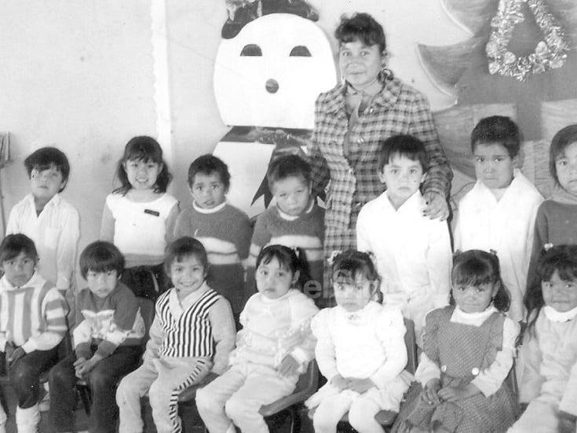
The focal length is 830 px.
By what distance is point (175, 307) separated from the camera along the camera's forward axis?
2391mm

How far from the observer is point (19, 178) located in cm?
300

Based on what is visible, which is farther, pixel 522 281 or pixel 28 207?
pixel 28 207

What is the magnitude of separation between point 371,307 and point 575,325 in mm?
501

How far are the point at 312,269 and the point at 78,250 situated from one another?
0.91 m

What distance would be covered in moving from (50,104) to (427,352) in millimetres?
1616

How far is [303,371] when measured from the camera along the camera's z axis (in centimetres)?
222

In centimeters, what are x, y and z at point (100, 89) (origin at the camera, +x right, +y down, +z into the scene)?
(-65, -44, 284)

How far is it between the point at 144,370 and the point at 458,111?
45.9 inches

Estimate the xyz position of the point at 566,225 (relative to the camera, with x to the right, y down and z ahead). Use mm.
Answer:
(724, 22, 2147)

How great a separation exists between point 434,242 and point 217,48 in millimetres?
1013

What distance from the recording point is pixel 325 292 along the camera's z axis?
2.45 meters

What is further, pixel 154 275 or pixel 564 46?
pixel 154 275

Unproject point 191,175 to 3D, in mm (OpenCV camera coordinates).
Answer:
(-307, -129, 2614)

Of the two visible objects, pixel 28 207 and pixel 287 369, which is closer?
pixel 287 369

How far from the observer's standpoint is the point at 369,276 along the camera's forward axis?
213 centimetres

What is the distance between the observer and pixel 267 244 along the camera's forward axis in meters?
2.49

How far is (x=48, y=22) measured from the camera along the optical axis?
9.27ft

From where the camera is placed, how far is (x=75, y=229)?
111 inches

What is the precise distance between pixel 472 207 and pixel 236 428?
882 millimetres

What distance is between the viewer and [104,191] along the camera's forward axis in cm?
294
